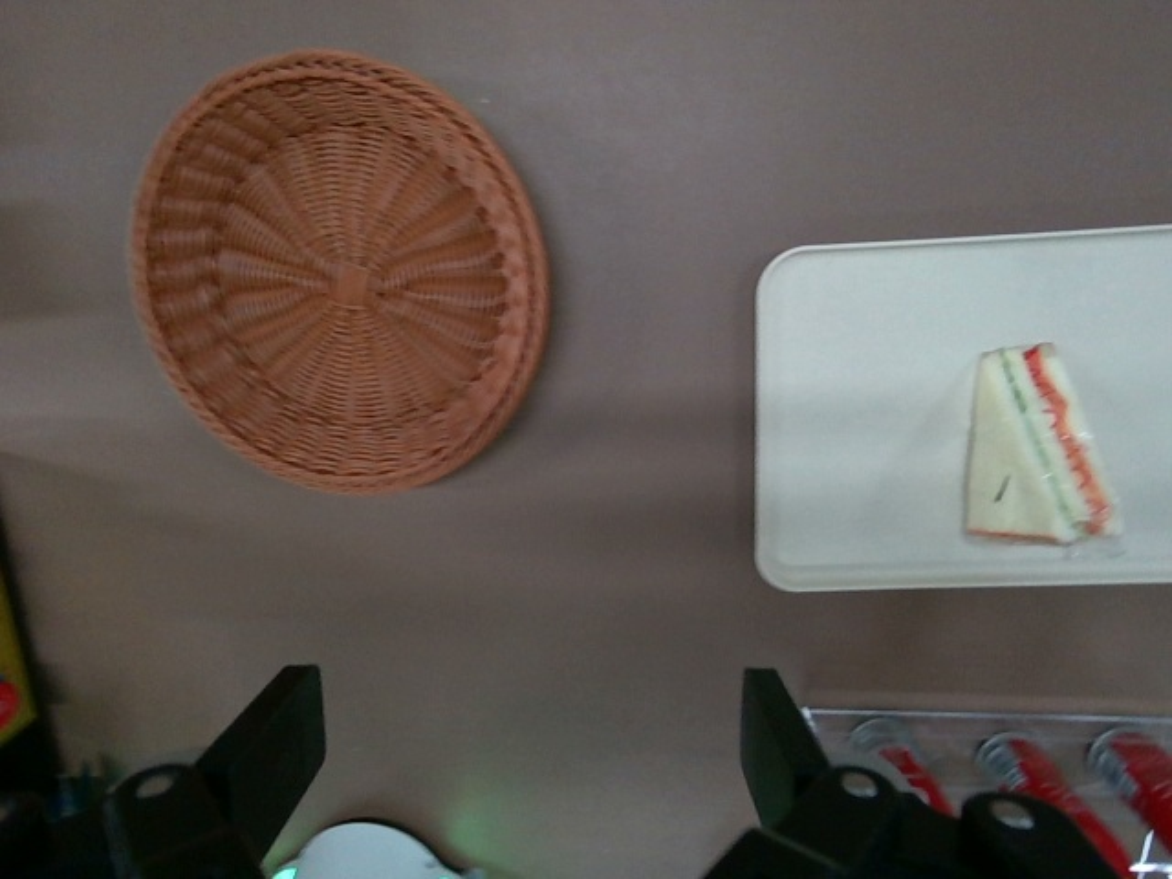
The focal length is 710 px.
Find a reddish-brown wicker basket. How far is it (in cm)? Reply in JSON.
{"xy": [341, 271], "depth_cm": 51.7}
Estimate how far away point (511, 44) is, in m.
0.480
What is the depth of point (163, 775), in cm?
10.6
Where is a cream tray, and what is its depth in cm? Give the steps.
Position in the image: (861, 420)
Edges: (959, 238), (967, 586)
Size in the image = √((967 − 959)² + (586 − 238)²) = 348 px
True size ≈ 26.7 cm
Depth = focal length × true size / size in the image = 710 × 26.7 / 348 = 54.5 cm
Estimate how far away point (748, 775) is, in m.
0.141
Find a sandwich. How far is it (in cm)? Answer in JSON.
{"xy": [1039, 451], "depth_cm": 46.8}
